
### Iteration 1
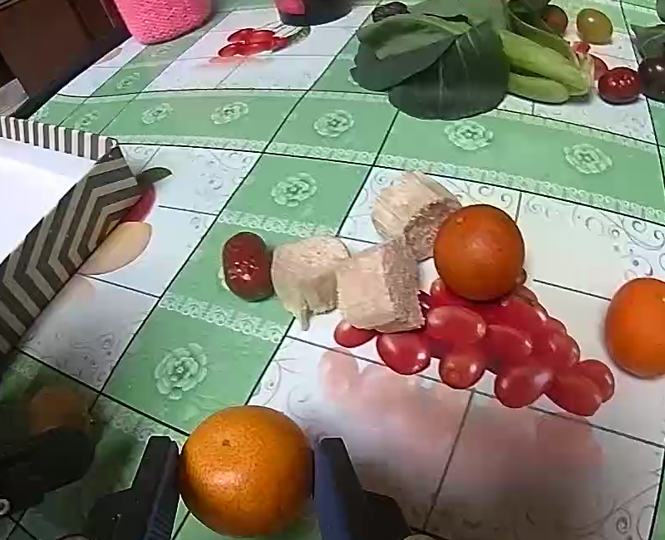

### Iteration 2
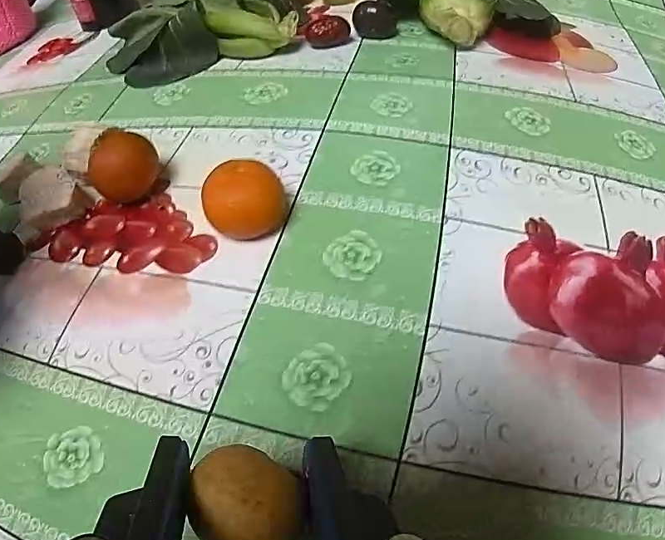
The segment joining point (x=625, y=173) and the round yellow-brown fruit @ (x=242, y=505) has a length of two hundred fourteen millimetres.
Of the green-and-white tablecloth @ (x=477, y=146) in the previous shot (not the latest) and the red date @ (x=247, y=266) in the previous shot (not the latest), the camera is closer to the red date.
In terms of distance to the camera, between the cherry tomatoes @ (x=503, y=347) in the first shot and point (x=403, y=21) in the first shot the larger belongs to point (x=403, y=21) in the first shot.
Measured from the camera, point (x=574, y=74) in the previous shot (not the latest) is two hundred twenty-eight millimetres away.
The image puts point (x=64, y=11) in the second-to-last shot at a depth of one thousand one hundred fifty-six millimetres.
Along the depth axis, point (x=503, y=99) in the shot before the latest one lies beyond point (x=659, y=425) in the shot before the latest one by one hundred twenty millimetres.
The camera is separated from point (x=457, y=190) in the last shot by two hundred four millimetres.
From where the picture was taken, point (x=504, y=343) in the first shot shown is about one hundred sixty-two millimetres away.
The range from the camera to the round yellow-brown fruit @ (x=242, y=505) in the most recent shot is ninety-five millimetres.
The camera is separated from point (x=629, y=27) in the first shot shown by three hundred five millimetres.
